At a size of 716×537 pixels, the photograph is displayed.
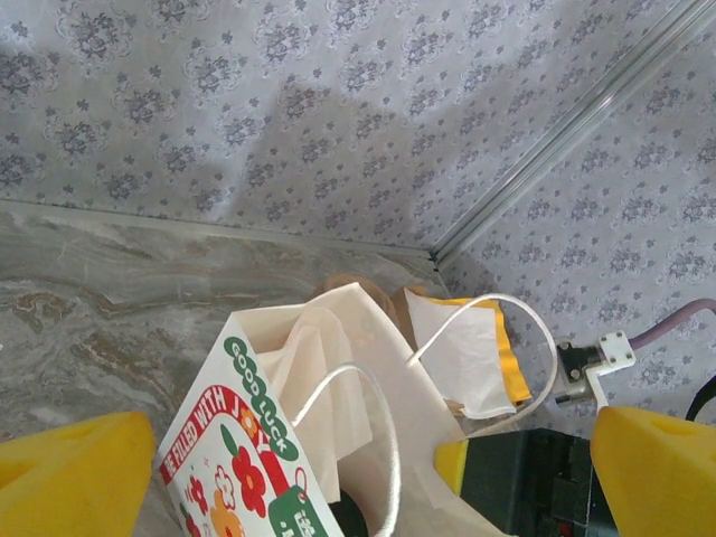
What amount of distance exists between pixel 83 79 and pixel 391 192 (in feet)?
1.598

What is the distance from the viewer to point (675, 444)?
71 mm

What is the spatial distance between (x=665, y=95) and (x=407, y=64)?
434 mm

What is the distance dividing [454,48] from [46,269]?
0.574 metres

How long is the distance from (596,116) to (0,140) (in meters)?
0.865

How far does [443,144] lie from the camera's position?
0.739 m

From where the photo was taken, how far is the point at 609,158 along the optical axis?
752 millimetres

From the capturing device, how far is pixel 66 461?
0.069m

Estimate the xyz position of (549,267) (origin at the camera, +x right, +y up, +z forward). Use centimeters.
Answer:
(35.2, 0.2, 82.7)

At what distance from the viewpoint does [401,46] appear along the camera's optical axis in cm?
55.6

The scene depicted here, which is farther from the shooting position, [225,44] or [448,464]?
[225,44]

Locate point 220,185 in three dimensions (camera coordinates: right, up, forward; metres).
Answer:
(-0.207, 0.122, 0.638)

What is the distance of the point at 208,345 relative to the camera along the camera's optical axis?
54.6 cm

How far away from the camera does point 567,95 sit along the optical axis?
2.438ft

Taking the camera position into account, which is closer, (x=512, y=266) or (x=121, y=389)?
(x=121, y=389)

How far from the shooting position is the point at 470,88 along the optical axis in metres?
0.654

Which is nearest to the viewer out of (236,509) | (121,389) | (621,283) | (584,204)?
(236,509)
